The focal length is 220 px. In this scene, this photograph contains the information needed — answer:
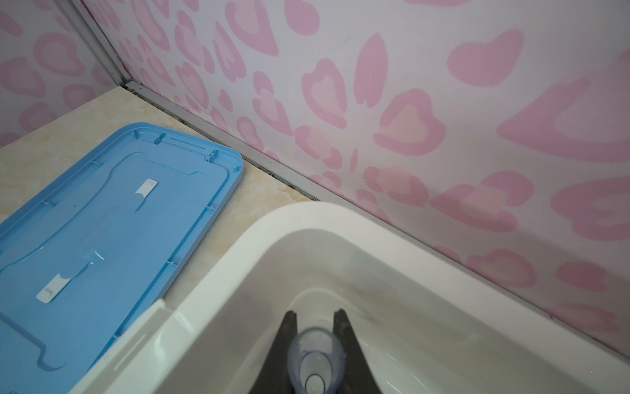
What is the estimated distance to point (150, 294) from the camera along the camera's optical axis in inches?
9.38

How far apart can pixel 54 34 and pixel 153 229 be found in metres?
0.467

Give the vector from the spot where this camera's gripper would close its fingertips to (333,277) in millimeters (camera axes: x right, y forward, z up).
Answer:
(12, 24, 10)

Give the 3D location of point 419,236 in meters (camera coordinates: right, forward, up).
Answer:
(0.137, 0.285, -0.047)

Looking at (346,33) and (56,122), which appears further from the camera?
(56,122)

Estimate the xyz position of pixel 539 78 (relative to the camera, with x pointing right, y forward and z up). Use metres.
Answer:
(0.134, 0.130, 0.066)

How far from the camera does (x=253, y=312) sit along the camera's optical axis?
0.096 metres

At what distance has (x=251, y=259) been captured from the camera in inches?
3.28

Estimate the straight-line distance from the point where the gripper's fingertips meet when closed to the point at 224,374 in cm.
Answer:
4.4

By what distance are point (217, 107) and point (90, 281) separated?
0.916 ft

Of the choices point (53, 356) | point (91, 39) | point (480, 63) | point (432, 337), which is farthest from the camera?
point (91, 39)

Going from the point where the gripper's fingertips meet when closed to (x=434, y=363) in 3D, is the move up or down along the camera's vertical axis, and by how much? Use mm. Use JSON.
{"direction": "down", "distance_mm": 30}

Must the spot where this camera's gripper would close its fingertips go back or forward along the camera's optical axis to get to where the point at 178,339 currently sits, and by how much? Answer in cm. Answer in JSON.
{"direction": "back", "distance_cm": 2.4}

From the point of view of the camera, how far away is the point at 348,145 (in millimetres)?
256

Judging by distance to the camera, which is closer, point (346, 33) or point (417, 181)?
point (346, 33)

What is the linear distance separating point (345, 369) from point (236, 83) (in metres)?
0.327

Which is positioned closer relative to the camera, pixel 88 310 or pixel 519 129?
pixel 519 129

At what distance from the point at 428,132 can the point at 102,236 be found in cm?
38.8

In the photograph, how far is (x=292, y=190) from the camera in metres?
0.313

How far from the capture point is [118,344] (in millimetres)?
90

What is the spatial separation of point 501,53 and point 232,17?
243 millimetres

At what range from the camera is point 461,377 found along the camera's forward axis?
10.7 centimetres

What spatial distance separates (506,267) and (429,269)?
0.230 metres

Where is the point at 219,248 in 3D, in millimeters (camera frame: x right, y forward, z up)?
(-116, 271, -58)

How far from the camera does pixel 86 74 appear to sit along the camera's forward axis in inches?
18.96

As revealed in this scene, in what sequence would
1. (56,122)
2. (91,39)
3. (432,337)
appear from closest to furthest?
1. (432,337)
2. (56,122)
3. (91,39)

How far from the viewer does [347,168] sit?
0.283 m
